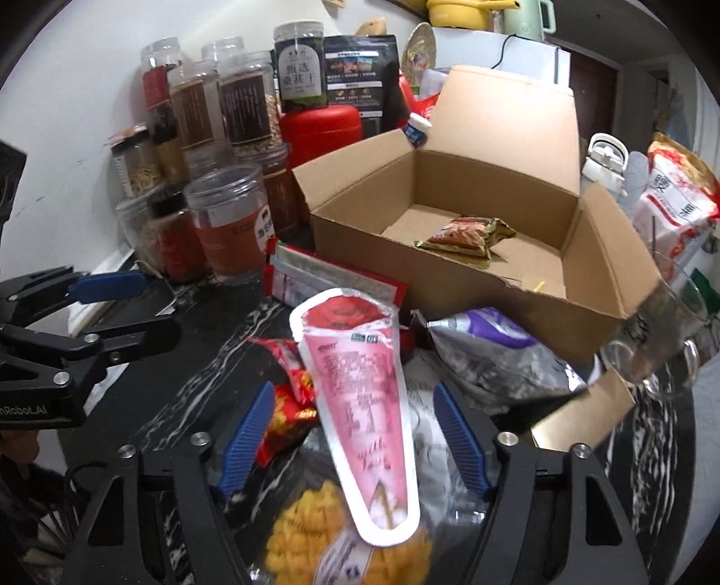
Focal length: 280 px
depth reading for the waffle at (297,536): 10.2cm
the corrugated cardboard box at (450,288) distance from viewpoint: 16.5cm
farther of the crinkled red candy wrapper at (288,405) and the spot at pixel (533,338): the crinkled red candy wrapper at (288,405)
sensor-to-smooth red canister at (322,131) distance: 26.1cm
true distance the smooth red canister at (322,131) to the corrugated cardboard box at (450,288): 22.8cm
